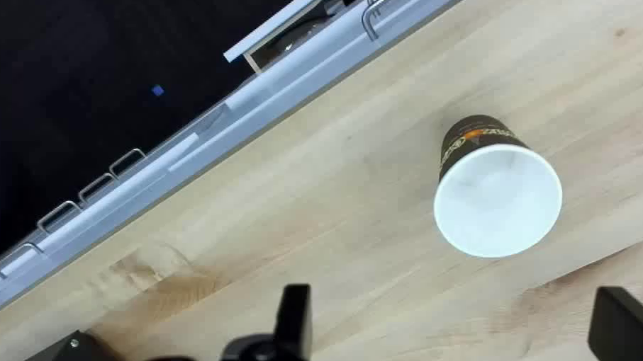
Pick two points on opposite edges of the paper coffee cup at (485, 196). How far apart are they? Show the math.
Physical span: about 8.8 cm
Endpoints: (448, 241), (527, 147)
Apparent span = sqrt((527 - 448)^2 + (241 - 147)^2) = 123 px
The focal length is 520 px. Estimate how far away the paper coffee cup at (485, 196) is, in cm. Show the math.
Distance = focal length * physical span / apparent span = 520 * 8.8 / 123 = 37.2 cm
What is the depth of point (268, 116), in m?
0.468
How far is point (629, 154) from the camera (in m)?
0.452
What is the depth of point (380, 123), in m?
0.448
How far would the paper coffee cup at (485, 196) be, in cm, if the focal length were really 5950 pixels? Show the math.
Distance = focal length * physical span / apparent span = 5950 * 8.8 / 123 = 425.7 cm
